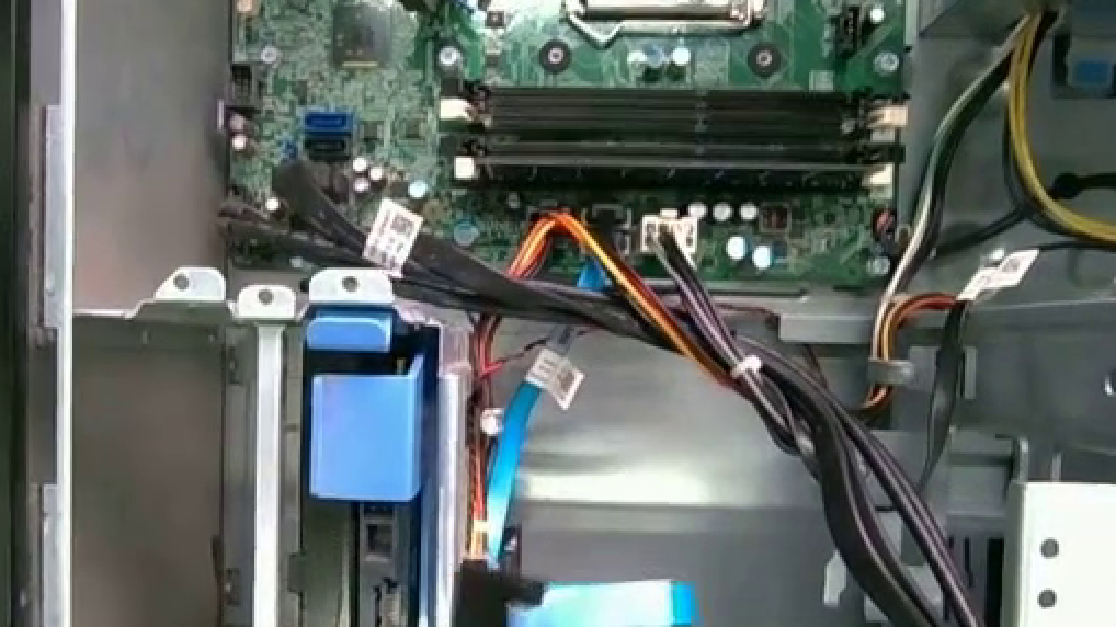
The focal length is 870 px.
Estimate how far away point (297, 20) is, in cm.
31.9
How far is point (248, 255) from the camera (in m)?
0.32
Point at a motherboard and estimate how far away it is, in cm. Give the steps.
Position in the image: (632, 36)
Opposite edges: (233, 47), (901, 66)
Size in the image = sqrt((901 - 233)**2 + (66 - 47)**2) = 668 px
Real size ~ 24.2 cm
Depth = focal length * real size / size in the image = 870 * 24.2 / 668 = 31.5 cm
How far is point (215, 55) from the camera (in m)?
0.31
